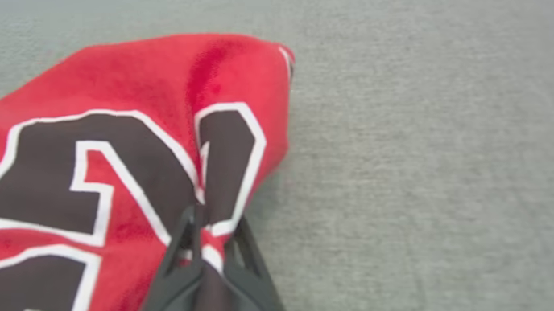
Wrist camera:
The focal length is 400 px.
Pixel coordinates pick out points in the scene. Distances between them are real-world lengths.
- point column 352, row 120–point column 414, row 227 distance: 1.9 in
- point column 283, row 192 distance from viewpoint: 5.1 in
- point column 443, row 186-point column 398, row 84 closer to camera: point column 443, row 186
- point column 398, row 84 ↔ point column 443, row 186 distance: 2.1 in
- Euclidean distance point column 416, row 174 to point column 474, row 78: 2.4 in
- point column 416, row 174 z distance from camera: 5.3 in
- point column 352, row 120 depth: 6.0 in
